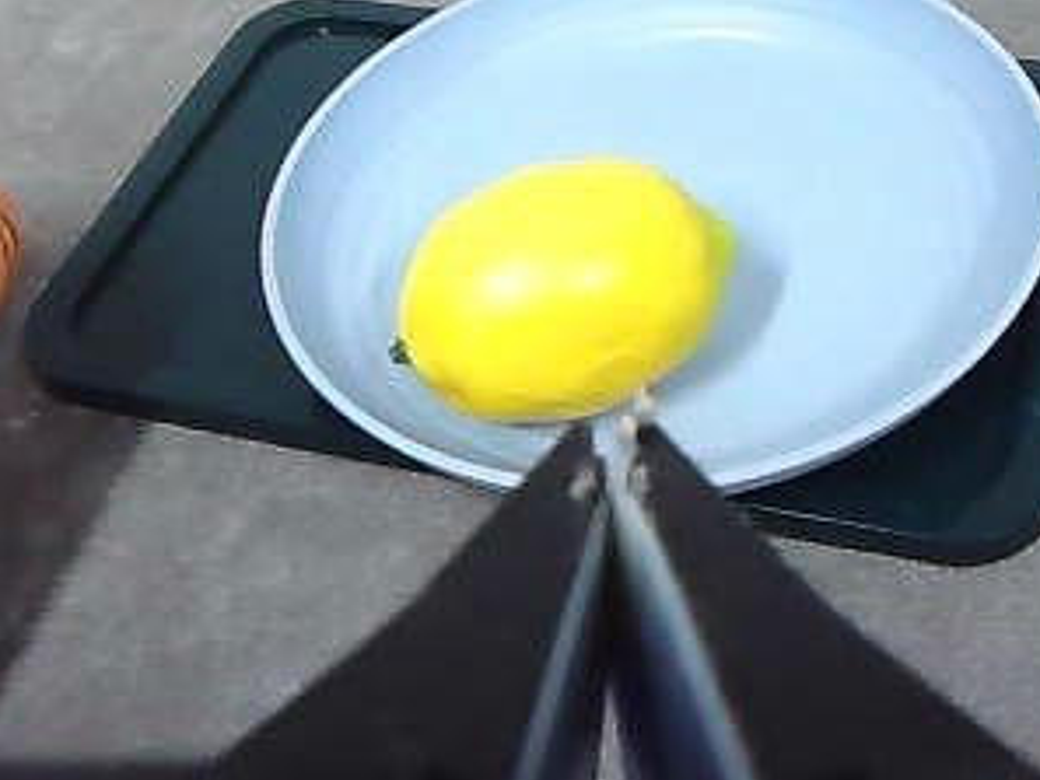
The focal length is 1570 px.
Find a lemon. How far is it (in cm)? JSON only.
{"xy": [558, 295], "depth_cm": 33.6}
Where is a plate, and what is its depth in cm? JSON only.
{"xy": [866, 148], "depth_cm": 41.7}
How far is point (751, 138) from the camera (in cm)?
43.0
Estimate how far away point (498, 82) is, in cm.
45.2
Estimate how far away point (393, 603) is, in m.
0.350
